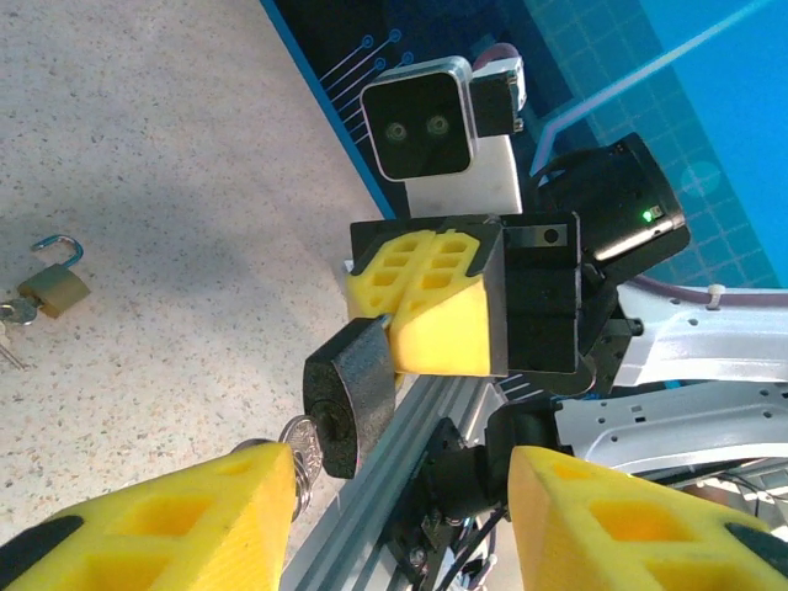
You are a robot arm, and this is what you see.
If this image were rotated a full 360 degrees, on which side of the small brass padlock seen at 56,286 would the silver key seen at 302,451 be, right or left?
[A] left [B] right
B
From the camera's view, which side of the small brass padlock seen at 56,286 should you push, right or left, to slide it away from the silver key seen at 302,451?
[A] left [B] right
B
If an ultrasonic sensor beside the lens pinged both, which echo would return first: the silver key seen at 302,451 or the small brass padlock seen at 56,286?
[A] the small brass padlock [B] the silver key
B
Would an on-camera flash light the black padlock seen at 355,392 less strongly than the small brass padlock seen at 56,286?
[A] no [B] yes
A
